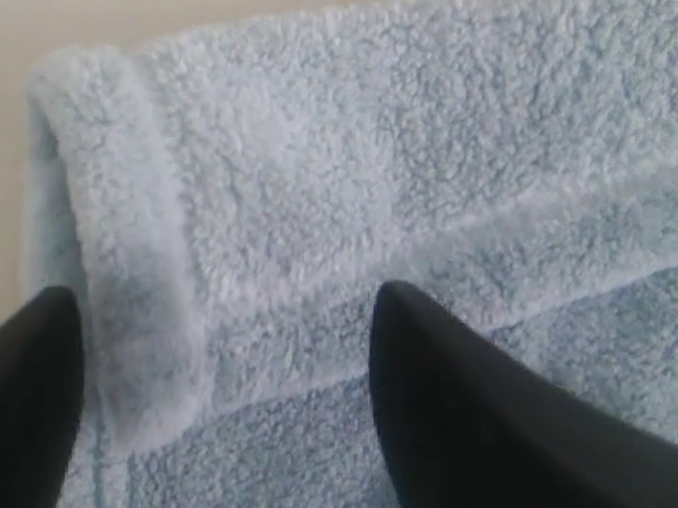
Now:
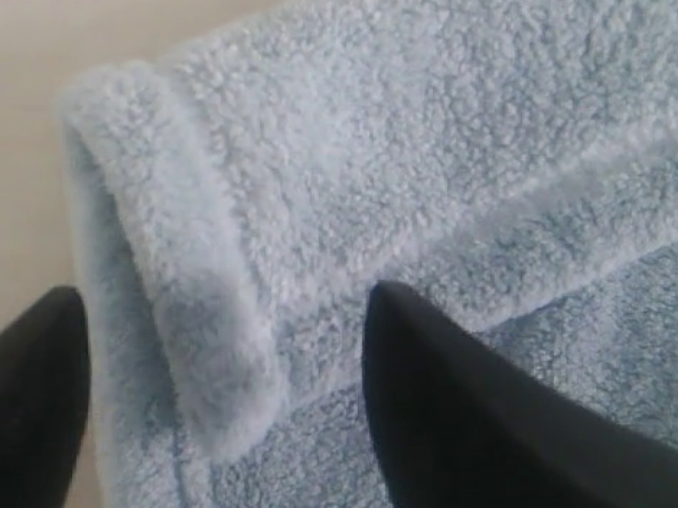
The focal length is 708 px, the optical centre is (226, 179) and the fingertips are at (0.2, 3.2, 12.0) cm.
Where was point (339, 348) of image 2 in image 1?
[270, 356]
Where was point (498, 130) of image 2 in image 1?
[442, 165]
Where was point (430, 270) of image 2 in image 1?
[365, 290]
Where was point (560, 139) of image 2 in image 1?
[499, 180]
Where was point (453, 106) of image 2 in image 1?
[402, 136]
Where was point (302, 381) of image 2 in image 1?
[228, 386]
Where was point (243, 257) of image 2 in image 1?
[185, 245]
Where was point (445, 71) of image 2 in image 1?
[396, 102]
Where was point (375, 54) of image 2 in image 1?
[332, 76]
